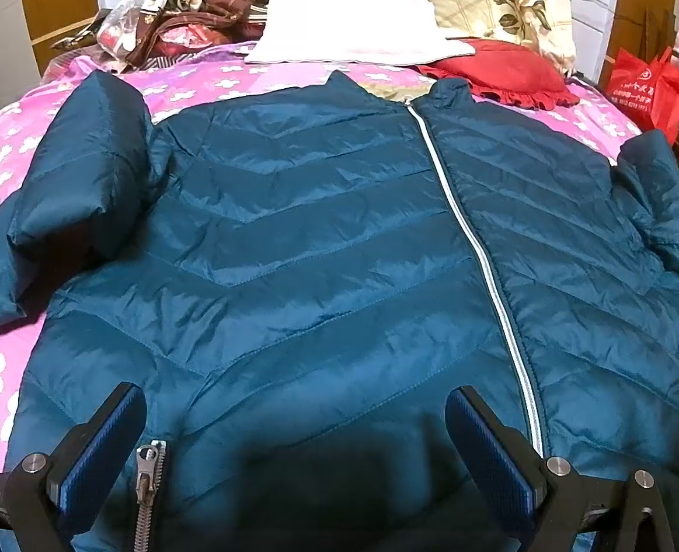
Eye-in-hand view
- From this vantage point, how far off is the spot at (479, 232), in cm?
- Its depth is about 24.1 centimeters.
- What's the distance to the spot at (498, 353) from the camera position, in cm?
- Roughly 16.7 centimeters.
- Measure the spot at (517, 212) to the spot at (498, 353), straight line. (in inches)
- roughly 5.7 inches
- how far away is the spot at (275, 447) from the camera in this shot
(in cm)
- The depth is 12.8 centimeters.
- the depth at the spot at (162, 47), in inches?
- 24.9 inches from the camera.
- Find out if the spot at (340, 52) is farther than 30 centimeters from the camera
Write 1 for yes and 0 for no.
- 1
